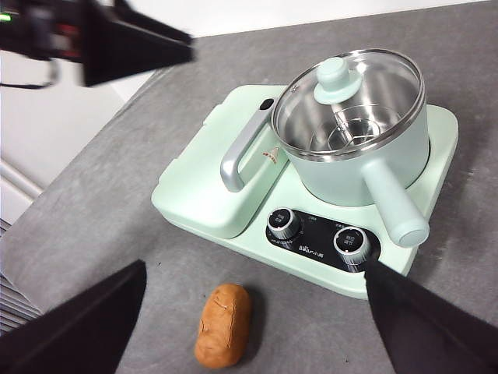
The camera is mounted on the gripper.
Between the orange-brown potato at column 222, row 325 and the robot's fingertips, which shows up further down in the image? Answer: the orange-brown potato at column 222, row 325
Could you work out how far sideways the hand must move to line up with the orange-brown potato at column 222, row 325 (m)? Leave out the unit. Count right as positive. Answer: -0.035
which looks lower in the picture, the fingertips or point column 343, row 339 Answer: point column 343, row 339
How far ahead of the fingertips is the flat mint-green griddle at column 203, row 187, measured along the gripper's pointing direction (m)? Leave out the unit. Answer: 0.328
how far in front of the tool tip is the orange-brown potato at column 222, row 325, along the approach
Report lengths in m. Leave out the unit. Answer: 0.194
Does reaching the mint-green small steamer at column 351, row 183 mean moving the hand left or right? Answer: right
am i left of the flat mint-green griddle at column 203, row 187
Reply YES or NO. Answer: NO
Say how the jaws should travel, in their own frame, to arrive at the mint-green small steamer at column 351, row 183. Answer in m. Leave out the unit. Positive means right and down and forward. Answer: (0.097, 0.054, 0.227)
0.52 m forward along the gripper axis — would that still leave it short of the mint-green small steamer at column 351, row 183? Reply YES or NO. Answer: NO
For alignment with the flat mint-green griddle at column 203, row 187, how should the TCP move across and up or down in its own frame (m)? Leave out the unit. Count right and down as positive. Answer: (-0.069, 0.098)
